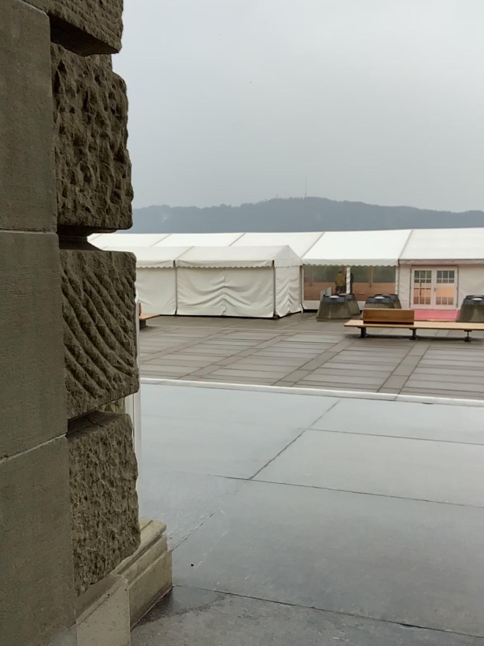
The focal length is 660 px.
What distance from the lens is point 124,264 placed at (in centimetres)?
201

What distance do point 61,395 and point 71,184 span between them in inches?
21.5

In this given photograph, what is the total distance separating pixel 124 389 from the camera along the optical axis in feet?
6.66

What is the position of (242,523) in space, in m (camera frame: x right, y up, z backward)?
(0.00, -1.06, -3.49)

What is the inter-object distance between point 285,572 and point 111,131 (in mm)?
2038

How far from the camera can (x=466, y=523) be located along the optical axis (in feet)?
11.2

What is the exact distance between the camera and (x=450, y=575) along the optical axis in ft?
9.41

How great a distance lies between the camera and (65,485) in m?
1.71

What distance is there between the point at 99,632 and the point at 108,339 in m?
0.87

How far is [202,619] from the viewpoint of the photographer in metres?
2.57

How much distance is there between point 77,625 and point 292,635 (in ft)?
3.15

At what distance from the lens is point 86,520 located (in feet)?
6.09

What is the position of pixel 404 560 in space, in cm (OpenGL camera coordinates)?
(75, -110, -303)

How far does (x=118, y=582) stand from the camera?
2.05m

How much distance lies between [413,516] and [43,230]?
8.82 feet

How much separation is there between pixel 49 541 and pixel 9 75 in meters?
1.10

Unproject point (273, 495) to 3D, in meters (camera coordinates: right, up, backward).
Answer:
(0.19, -1.02, -3.91)

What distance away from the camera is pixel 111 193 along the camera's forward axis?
72.5 inches
